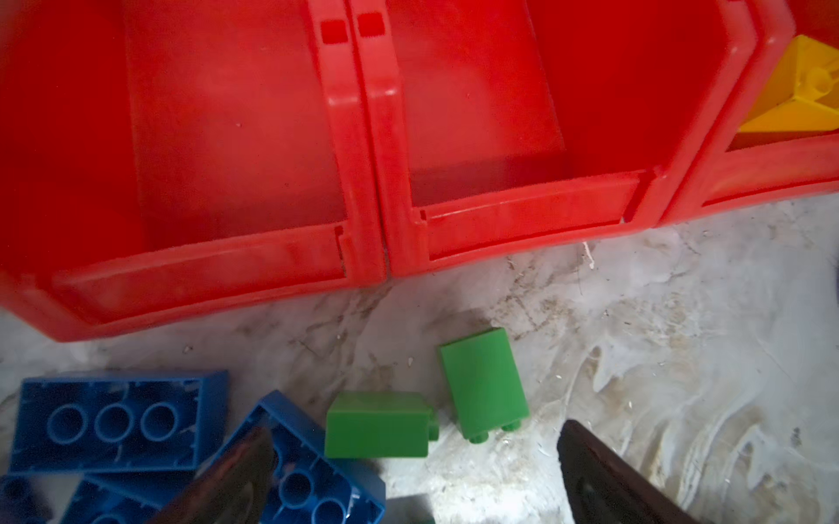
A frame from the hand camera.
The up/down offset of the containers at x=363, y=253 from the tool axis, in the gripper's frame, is 5 cm up.
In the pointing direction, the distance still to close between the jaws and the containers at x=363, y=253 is 4 cm.
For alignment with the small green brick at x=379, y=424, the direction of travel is left.
